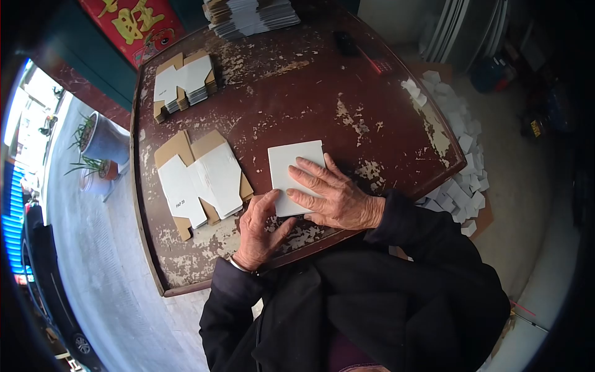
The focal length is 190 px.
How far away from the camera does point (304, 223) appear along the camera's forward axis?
0.375 metres

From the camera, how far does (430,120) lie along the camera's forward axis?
1.317 ft

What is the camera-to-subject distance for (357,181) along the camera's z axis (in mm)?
383

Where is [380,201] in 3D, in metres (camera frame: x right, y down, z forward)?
(0.143, 0.027, 0.290)

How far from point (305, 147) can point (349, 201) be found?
0.112m

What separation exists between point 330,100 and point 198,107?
34.6cm

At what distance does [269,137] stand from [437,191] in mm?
1024

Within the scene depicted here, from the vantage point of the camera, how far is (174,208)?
0.376 m

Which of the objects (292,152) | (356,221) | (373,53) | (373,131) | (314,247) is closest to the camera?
(356,221)

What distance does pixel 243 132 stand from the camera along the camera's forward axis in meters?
0.414

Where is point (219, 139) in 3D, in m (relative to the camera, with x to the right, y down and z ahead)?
(-0.168, -0.104, 0.407)

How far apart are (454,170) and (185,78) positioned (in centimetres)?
77.1

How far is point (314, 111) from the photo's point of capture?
0.416 meters

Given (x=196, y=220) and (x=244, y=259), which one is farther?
(x=196, y=220)

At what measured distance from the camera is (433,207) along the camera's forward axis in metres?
0.903

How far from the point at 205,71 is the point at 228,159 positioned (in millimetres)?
274

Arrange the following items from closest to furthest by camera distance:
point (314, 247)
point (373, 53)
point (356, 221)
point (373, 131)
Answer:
point (356, 221), point (314, 247), point (373, 131), point (373, 53)

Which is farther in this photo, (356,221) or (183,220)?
(183,220)

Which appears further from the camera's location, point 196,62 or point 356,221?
point 196,62

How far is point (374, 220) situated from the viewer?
28.0 cm

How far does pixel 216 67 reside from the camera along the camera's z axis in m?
0.462

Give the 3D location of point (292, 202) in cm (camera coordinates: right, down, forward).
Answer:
(-0.1, 2.7, 29.2)

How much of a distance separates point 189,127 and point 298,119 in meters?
0.280
